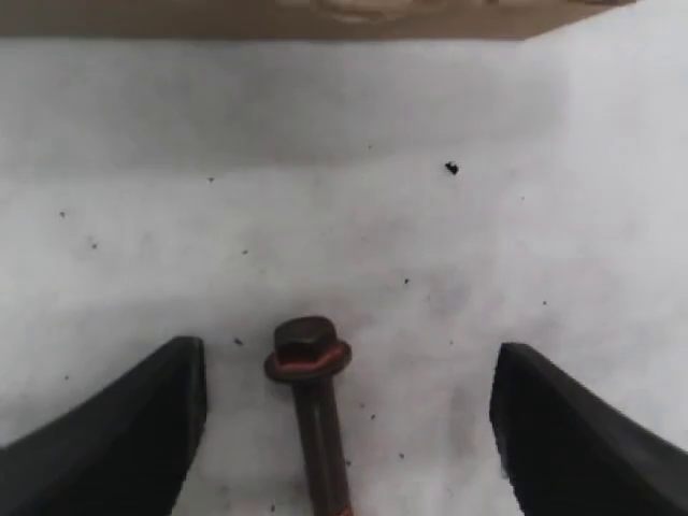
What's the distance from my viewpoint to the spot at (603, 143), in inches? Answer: 6.7 in
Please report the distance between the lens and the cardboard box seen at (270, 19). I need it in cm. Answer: 10.7 cm
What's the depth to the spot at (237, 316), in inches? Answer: 5.0 in
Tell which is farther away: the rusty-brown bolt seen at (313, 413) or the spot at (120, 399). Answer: the rusty-brown bolt seen at (313, 413)
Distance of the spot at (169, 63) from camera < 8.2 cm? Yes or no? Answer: no
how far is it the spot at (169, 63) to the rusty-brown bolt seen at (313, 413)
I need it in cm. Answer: 8.6 cm
